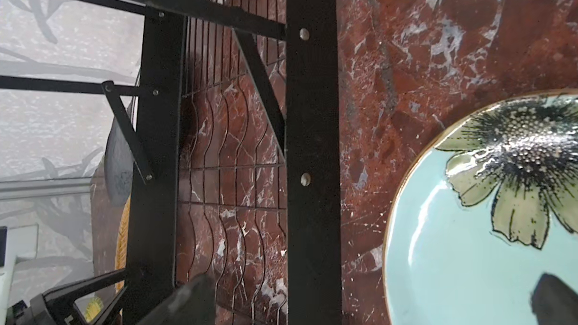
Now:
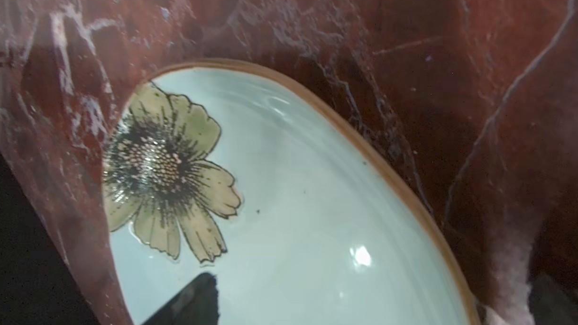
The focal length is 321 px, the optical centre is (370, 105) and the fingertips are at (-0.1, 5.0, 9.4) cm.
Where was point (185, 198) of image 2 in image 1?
[528, 182]
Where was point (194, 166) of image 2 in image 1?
[571, 171]
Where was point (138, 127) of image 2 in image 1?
[559, 111]
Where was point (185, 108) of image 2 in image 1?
out of view
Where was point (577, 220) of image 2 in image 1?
out of view
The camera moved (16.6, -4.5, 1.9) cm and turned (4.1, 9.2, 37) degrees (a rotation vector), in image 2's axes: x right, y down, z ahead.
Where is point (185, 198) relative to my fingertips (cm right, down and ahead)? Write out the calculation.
Match in image 1: (528, 182)
Lens distortion: small
With the camera's turn undone = (528, 182) rotated by (-4.1, -9.2, -37) degrees = (492, 110)
Shift in x = 492 - 185 = 307 px
Pixels from centre = 492 - 370 = 122 px
Depth = (focal length * move right - pixels from centre * move ahead) / shift = (321 * 16.6 - 122 * 1.9) / 307 = (5328.6 - 231.8) / 307 = 5096.8 / 307 = 16.6 cm
Right of the camera ~ -9.6 cm
Down from the camera ~ 4.5 cm
From the fingertips = (right, down, depth) - fingertips = (-9.6, 4.5, 16.6) - (-0.1, 5.0, 9.4) = (-9.5, -0.5, 7.2) cm
Between the fingers? no
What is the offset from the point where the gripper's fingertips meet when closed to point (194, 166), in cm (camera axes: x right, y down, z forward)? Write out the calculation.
Match in image 1: (571, 171)
Lens distortion: small
With the camera's turn undone = (571, 171) rotated by (-4.1, -9.2, -37) degrees = (515, 78)
Shift in x = 515 - 194 = 321 px
Pixels from centre = 515 - 370 = 145 px
Depth = (focal length * move right - pixels from centre * move ahead) / shift = (321 * 16.6 - 145 * 1.9) / 321 = (5328.6 - 275.5) / 321 = 5053.1 / 321 = 15.7 cm
Right of the camera ~ -8.6 cm
Down from the camera ~ 2.8 cm
From the fingertips = (right, down, depth) - fingertips = (-8.6, 2.8, 15.7) - (-0.1, 5.0, 9.4) = (-8.5, -2.2, 6.3) cm
Between the fingers? no
